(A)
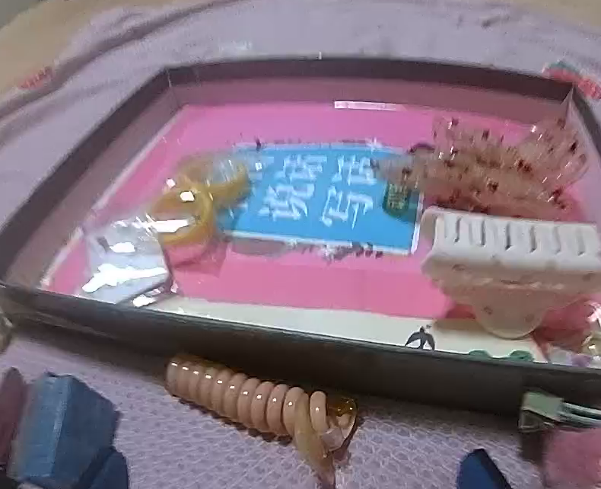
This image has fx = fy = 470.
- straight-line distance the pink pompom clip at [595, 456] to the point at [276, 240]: 6.6 inches
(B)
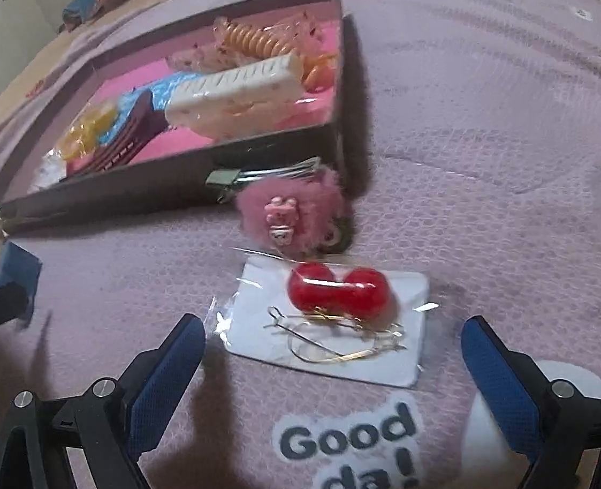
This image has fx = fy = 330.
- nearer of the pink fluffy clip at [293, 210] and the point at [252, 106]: The pink fluffy clip at [293, 210]
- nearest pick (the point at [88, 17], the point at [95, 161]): The point at [95, 161]
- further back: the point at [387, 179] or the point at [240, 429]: The point at [387, 179]
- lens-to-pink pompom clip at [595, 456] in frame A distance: 4.3 inches
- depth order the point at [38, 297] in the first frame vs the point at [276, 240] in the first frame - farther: The point at [276, 240] in the first frame
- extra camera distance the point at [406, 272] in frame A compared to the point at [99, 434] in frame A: 1.9 inches
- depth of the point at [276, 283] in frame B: 4.9 inches
